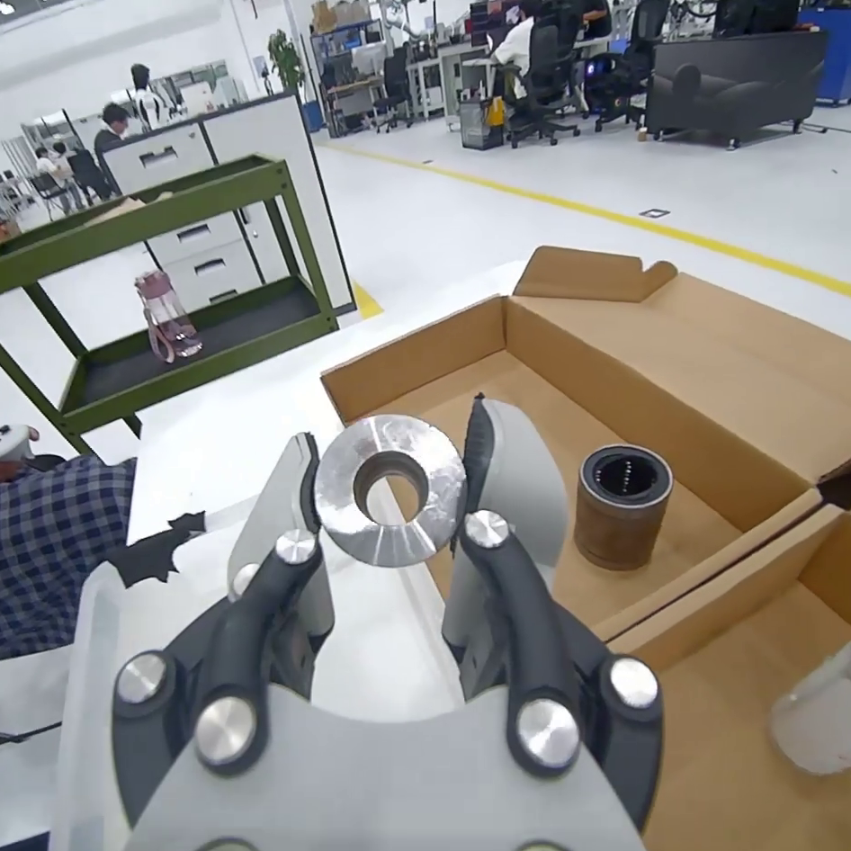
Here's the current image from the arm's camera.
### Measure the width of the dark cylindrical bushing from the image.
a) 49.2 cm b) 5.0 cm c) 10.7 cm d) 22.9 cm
b)

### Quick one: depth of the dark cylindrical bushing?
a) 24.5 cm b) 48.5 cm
a)

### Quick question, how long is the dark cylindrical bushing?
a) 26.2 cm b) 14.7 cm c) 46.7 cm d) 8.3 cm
d)

